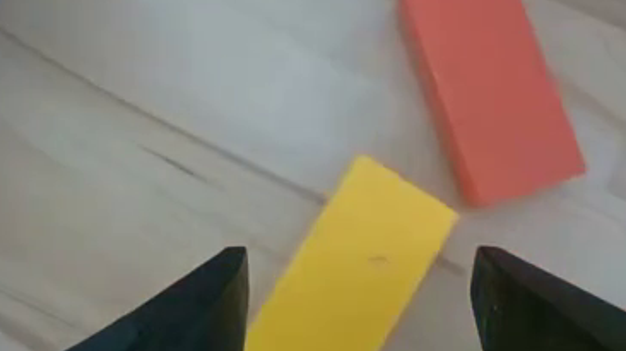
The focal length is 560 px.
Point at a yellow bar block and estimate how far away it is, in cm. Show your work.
Position in the image: (344, 293)
Edges: (293, 258), (397, 322)
Size in the image = sqrt((397 - 293)^2 + (322 - 258)^2) = 122 px
True size: about 2.9 cm
Distance = focal length * true size / size in the image = 560 * 2.9 / 122 = 13.3 cm
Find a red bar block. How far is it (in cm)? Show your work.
Position in the image: (491, 83)
Edges: (428, 103), (545, 59)
Size in the image = sqrt((545 - 428)^2 + (103 - 59)^2) = 125 px
True size: about 3.1 cm
Distance = focal length * true size / size in the image = 560 * 3.1 / 125 = 13.9 cm
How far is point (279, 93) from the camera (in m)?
0.153
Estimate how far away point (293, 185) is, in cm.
15.0
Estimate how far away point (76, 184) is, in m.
0.153
